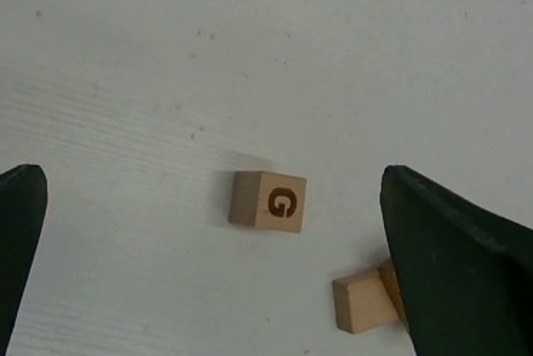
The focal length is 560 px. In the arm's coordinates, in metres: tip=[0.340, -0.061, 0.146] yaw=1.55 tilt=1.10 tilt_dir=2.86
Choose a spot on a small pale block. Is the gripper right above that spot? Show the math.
Small pale block: pixel (268, 200)
Where the gripper would land: (85, 212)
Gap right in the image ≈ 0.090 m
Gap up in the image ≈ 0.007 m
Image right, in the arm's axes = (cos(yaw), sin(yaw)) = (cos(1.55), sin(1.55)) = (0.021, 1.000)
Image up, in the arm's axes = (-sin(yaw), cos(yaw)) = (-1.000, 0.021)
Move = gap right * image right + gap up * image up = 0.090 * (0.021, 1.000) + 0.007 * (-1.000, 0.021) = (-0.005, 0.090) m
Target = tip + move = (0.340, -0.061) + (-0.005, 0.090) = (0.335, 0.029) m
Distance to move = sqrt((-0.005)^2 + 0.090^2) = 0.090 m
Lined up (within 0.02 m)? 0.090 >= 0.02, so no
